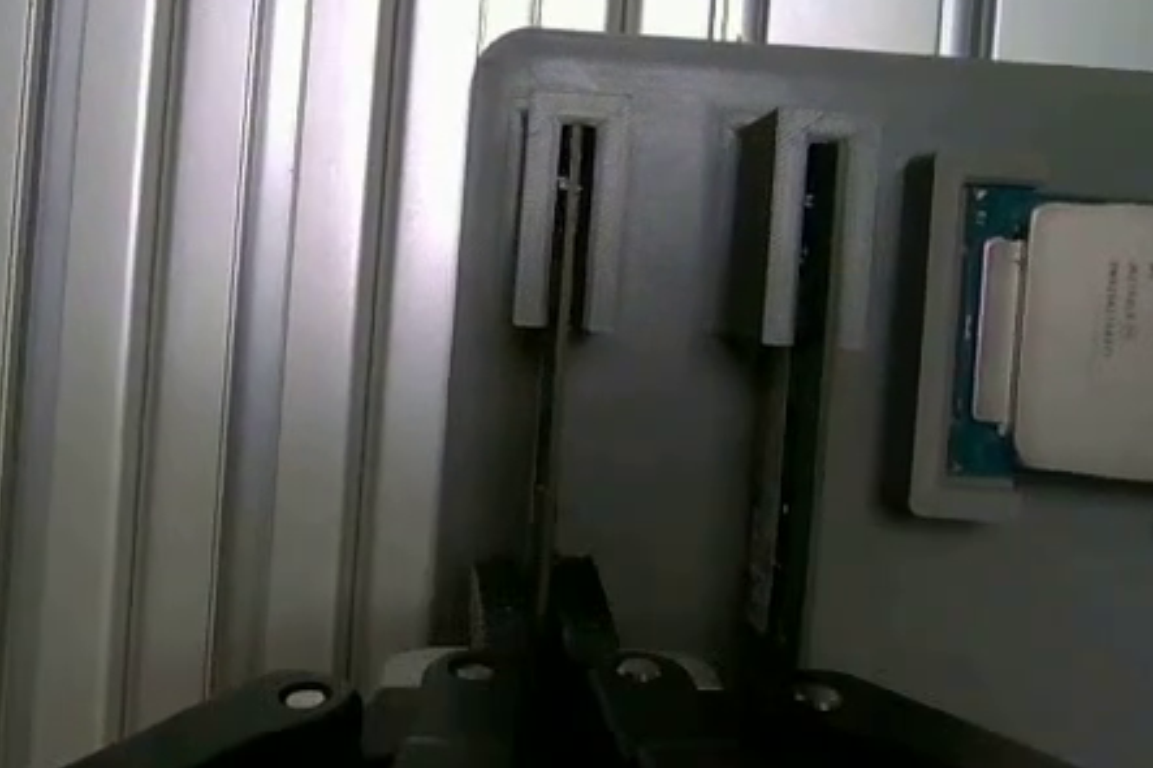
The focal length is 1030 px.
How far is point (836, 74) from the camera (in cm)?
17.2
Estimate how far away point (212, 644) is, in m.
0.178
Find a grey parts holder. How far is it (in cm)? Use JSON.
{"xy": [745, 415], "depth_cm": 17.2}
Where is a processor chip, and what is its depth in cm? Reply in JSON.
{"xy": [1143, 298], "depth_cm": 15.6}
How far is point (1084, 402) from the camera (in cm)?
15.6
